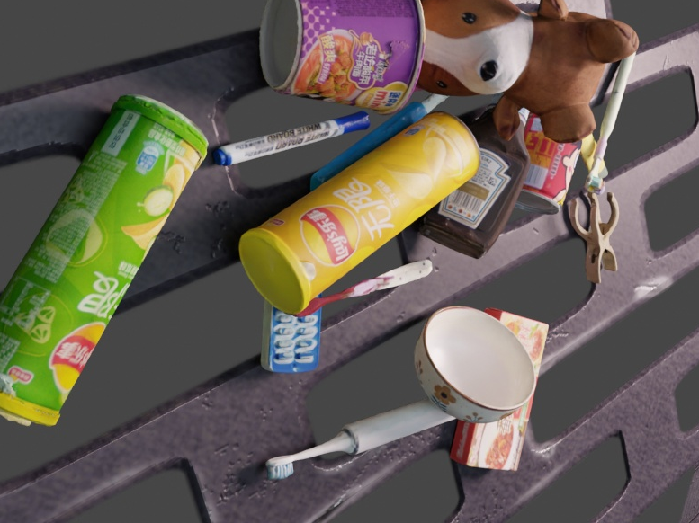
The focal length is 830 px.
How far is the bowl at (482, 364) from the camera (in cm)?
75.6
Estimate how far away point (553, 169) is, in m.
0.781
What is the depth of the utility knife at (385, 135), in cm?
73.1
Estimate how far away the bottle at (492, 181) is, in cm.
77.0
